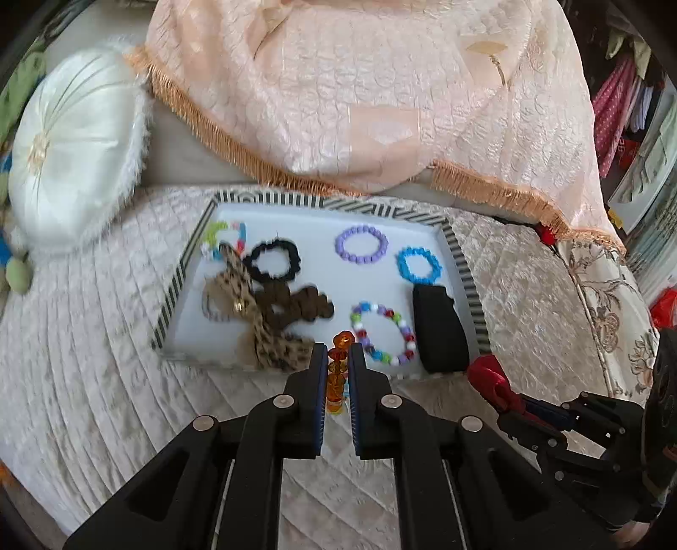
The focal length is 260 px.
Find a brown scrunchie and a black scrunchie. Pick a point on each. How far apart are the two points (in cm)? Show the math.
Brown scrunchie: pixel (306, 304), depth: about 24.3 cm
Black scrunchie: pixel (295, 260), depth: about 28.5 cm
Difference in the image plane: about 4.8 cm
Depth difference = 28.5 - 24.3 = 4.2 cm
Distance = sqrt(difference in the image plane^2 + depth difference^2) = sqrt(4.8^2 + 4.2^2) = 6.4 cm
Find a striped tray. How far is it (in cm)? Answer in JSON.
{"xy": [309, 220], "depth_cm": 34.4}
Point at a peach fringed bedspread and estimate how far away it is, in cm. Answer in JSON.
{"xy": [351, 96], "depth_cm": 29.6}
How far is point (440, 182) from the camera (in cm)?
38.2
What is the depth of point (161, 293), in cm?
25.6
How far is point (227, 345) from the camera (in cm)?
23.0
